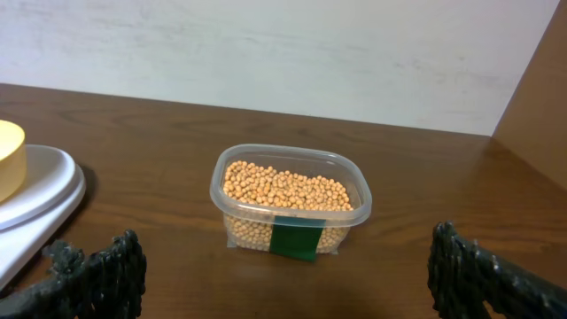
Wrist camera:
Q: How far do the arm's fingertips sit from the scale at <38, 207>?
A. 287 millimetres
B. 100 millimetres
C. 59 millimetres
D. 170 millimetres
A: A
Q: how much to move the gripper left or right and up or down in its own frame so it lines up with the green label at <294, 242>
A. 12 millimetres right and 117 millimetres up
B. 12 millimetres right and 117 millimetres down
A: B
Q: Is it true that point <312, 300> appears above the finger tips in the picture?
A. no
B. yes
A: A
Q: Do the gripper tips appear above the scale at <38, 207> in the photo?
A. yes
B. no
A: B
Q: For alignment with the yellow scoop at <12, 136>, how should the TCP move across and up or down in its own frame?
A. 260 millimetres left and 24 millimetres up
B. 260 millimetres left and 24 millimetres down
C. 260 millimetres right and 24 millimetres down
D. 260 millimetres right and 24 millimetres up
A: B
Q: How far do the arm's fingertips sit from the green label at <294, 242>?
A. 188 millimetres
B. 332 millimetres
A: A
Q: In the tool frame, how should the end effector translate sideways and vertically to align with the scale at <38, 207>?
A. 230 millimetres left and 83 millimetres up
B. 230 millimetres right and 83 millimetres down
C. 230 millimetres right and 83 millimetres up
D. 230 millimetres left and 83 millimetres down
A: D
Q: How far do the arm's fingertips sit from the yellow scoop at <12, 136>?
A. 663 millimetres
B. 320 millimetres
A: B
